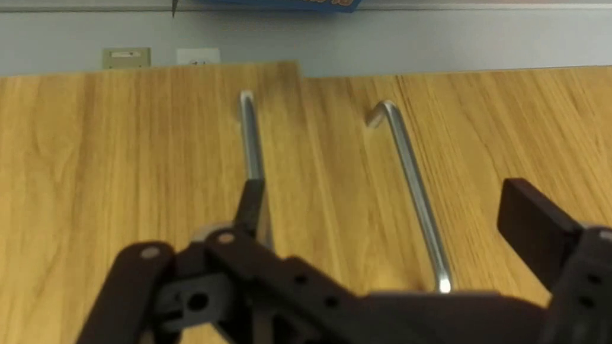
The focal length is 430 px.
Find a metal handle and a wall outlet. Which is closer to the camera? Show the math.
Metal handle: pixel (384, 111), depth ≈ 23.5 cm
Wall outlet: pixel (118, 57), depth ≈ 66.3 cm
Comparison: 23.5 < 66.3
Closer to the camera: metal handle
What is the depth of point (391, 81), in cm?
27.8
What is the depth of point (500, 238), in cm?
23.7
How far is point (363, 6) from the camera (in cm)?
78.9
